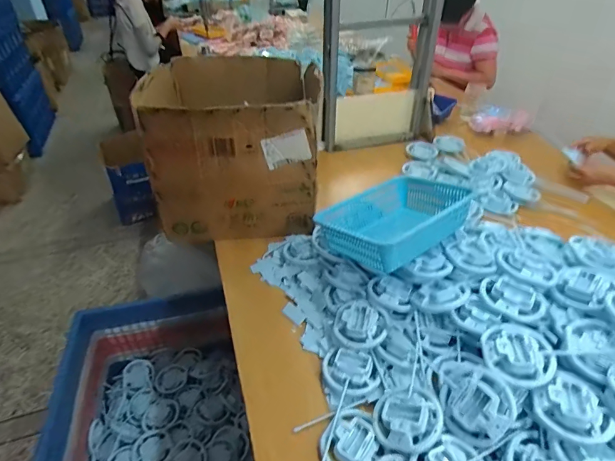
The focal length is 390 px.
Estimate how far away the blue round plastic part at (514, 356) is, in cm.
59.5
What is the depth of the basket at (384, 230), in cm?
84.4
